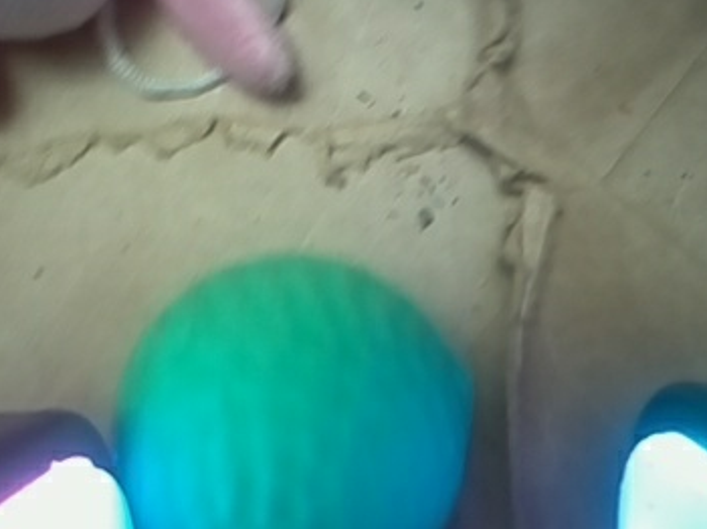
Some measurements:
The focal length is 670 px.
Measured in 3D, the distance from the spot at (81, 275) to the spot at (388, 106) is 0.052 m.
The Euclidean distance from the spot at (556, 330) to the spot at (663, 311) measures 0.016 m.
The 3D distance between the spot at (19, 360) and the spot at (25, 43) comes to 0.049 m.
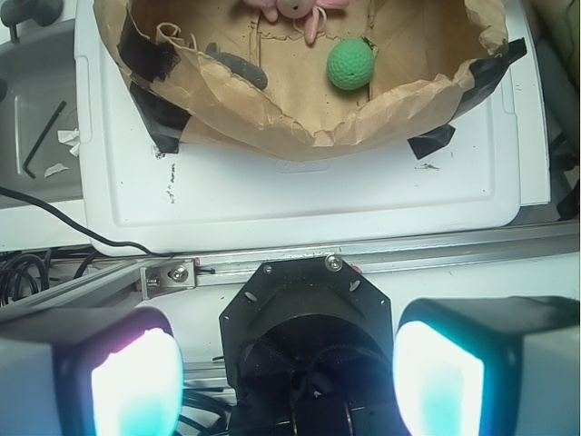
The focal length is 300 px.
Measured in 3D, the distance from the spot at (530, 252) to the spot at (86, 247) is 0.441 m.
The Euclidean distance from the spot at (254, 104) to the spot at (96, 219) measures 0.202 m.
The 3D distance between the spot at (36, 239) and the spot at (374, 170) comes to 0.340 m.
